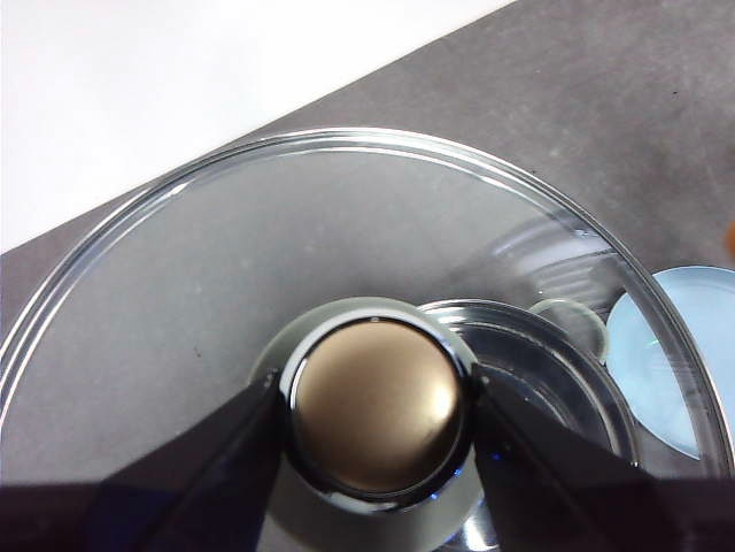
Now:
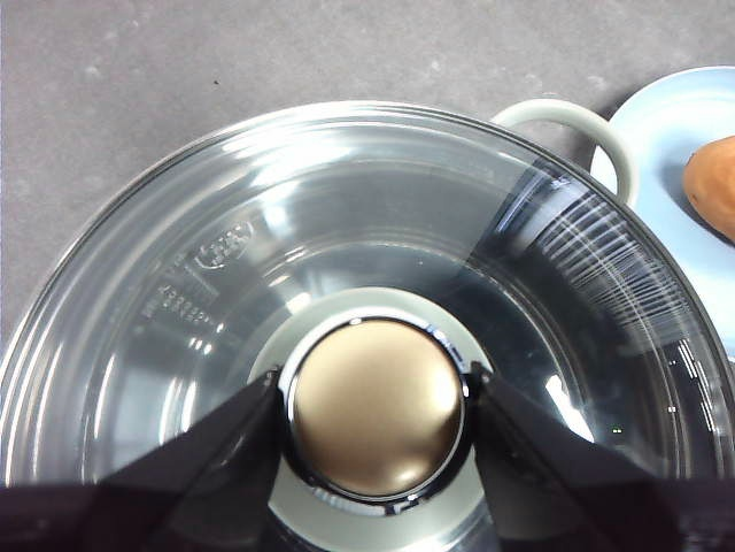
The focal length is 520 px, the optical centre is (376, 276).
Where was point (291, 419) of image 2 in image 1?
moved
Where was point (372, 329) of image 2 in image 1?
moved
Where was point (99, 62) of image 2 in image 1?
[316, 242]
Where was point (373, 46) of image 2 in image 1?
[479, 241]
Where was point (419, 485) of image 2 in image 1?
moved
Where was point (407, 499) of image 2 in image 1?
moved
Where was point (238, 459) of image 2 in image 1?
on the gripper
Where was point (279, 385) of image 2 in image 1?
moved
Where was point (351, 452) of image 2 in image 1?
moved
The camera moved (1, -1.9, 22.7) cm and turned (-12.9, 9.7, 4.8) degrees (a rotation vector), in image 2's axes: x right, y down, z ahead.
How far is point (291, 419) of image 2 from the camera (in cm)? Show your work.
Same point in image 1: it moved, so can't triangulate
Depth ~ 11.8 cm
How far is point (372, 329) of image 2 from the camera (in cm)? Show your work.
Same point in image 1: it moved, so can't triangulate
Depth ~ 12.3 cm
